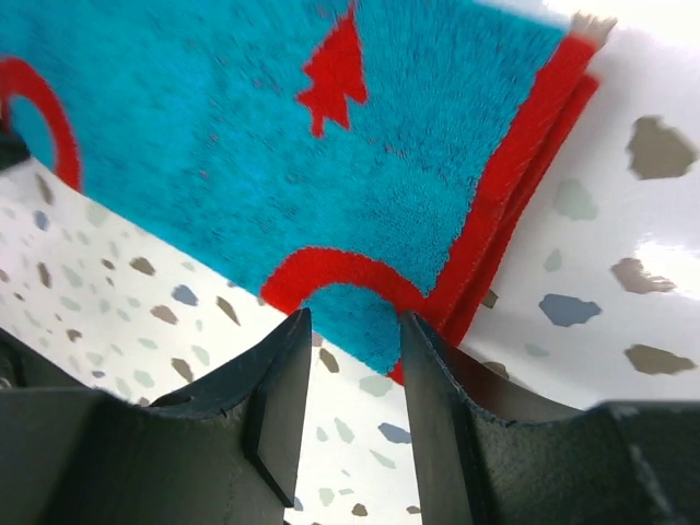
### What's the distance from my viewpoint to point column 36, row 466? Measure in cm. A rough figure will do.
Around 3 cm

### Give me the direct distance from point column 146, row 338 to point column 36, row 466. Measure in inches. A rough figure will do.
Around 11 in

